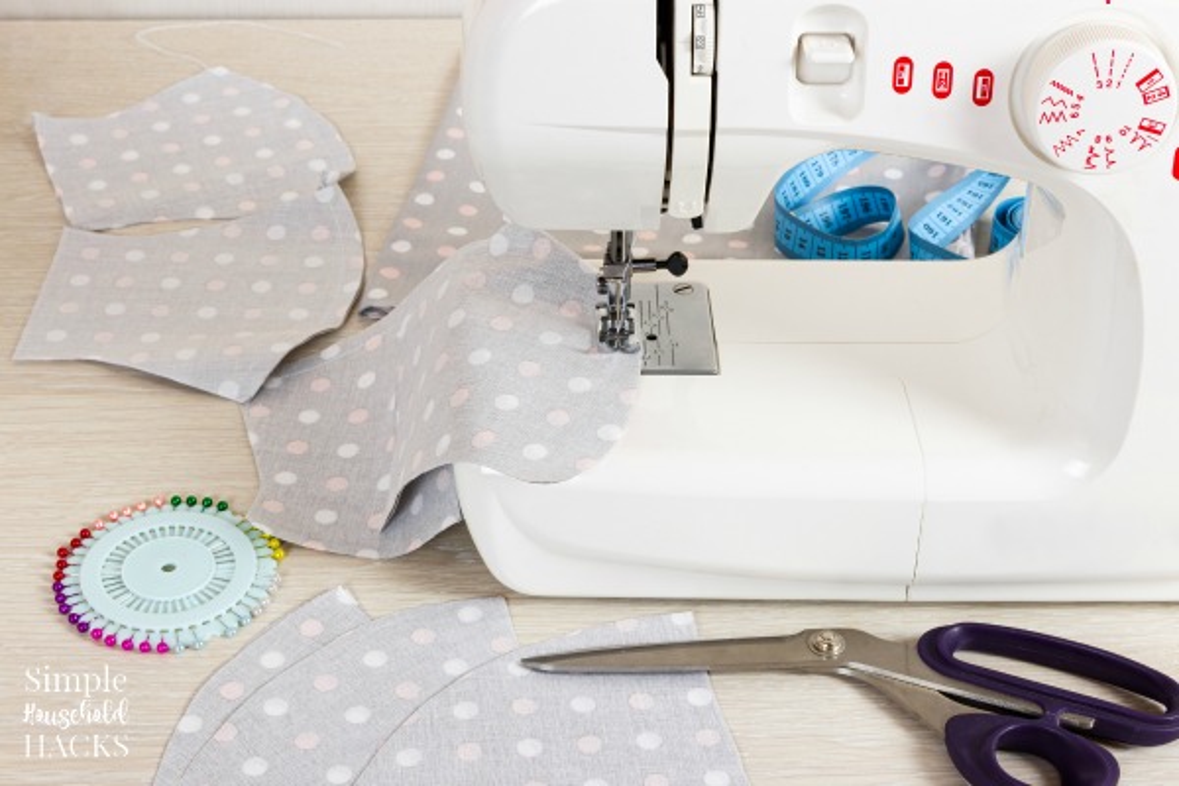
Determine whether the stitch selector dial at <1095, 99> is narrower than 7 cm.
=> yes
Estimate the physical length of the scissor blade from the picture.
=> Estimated 11.3 cm.
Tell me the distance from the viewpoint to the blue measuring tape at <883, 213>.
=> It's about 135.8 cm away.
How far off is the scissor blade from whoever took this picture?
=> Looks like 110.6 cm.
